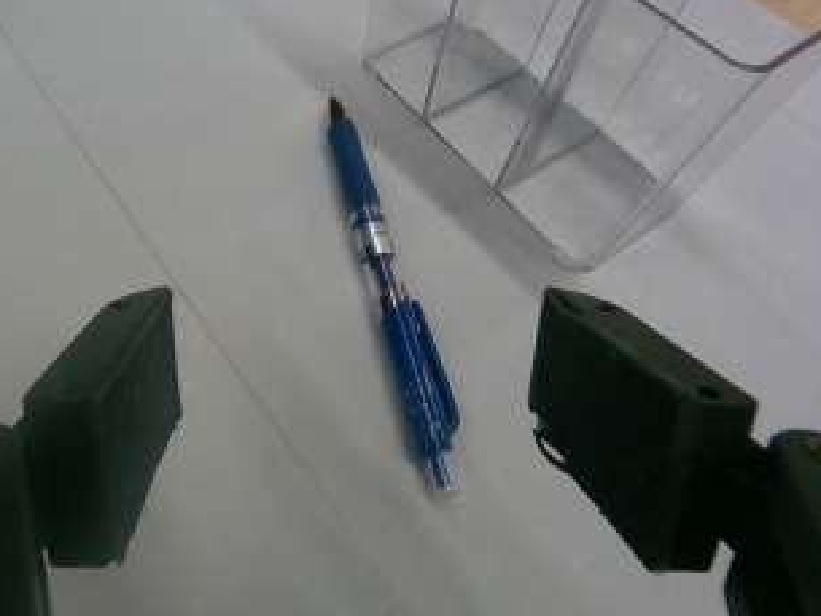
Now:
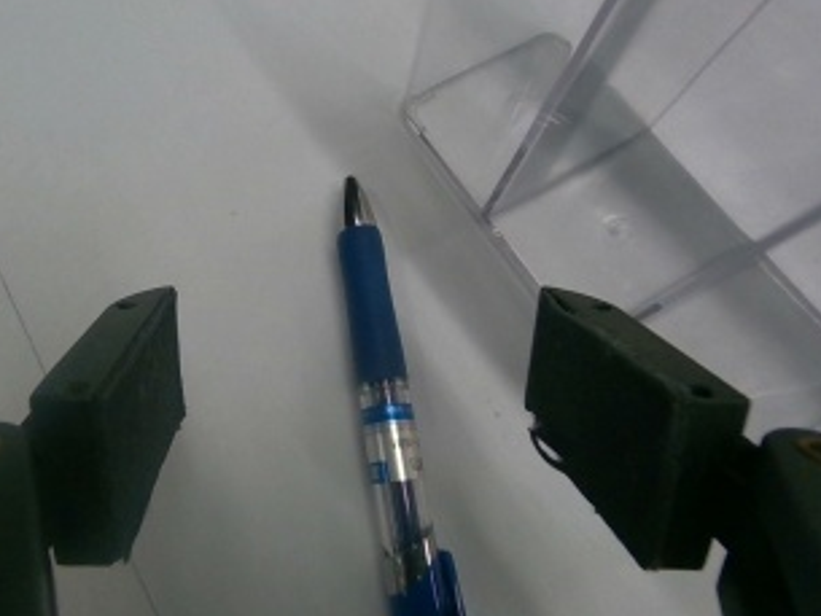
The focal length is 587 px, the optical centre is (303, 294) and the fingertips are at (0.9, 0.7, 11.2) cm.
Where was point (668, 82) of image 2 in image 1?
[528, 31]
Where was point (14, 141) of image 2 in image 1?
[96, 89]
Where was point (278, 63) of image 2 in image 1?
[276, 40]
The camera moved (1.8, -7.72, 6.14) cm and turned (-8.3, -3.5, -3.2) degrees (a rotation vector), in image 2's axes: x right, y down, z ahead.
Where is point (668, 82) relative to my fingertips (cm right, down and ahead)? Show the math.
Same point in image 1: (528, 31)
Lens distortion: small
Without the rotation = (528, 31) rotated by (8.3, 3.5, 3.2) degrees = (609, -72)
Parallax in y = -72 - 82 = -154 px
Pixels from centre = -72 - 294 = -366 px
Depth = (focal length × move down - pixels from centre × move ahead) / parallax = (587 × (-7.72) - (-366) × 6.14) / (-154) = (-4531.64 - (-2247.24)) / (-154) = -2284.4 / (-154) = 14.8 cm
Right of the camera = (x - centre x) × depth / focal length = (668 - 303) × 14.8 / 587 = 9.2 cm
Down from the camera = (y - centre y) × depth / focal length = (82 - 294) × 14.8 / 587 = -5.3 cm
Offset = (right, down, depth) - fingertips = (9.2, -5.3, 14.8) - (0.9, 0.7, 11.2) = (8.3, -6.0, 3.6) cm
Between the fingers? no
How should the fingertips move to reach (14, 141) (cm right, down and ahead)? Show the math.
Same point in image 1: (96, 89)
Lens distortion: small
Without the rotation = (96, 89) rotated by (8.3, 3.5, 3.2) degrees = (138, -18)
Parallax in y = -18 - 141 = -159 px
Pixels from centre = -18 - 294 = -312 px
Depth = (focal length × move down - pixels from centre × move ahead) / parallax = (587 × (-7.72) - (-312) × 6.14) / (-159) = (-4531.64 - (-1915.68)) / (-159) = -2615.96 / (-159) = 16.5 cm
Right of the camera = (x - centre x) × depth / focal length = (14 - 303) × 16.5 / 587 = -8.1 cm
Down from the camera = (y - centre y) × depth / focal length = (141 - 294) × 16.5 / 587 = -4.3 cm
Offset = (right, down, depth) - fingertips = (-8.1, -4.3, 16.5) - (0.9, 0.7, 11.2) = (-9.0, -5.0, 5.3) cm
Between the fingers? no
